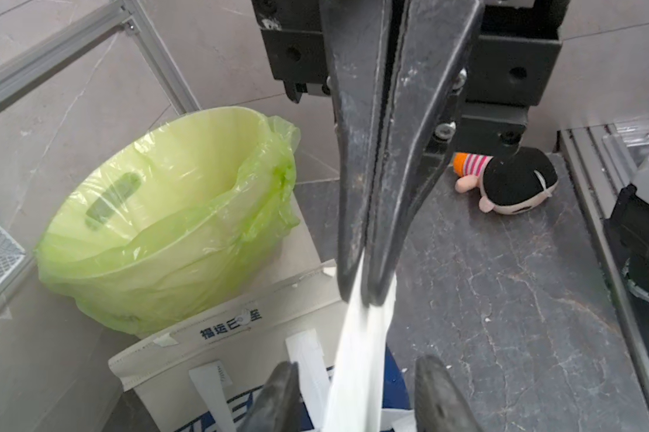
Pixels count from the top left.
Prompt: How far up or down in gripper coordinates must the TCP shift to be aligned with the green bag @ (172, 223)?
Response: It's 11.6 centimeters down in the gripper's frame.

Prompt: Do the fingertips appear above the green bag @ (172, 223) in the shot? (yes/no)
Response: No.

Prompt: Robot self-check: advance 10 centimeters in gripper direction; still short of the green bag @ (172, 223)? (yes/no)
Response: Yes.

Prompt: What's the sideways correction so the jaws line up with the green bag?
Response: 16.5 centimeters to the left or so.

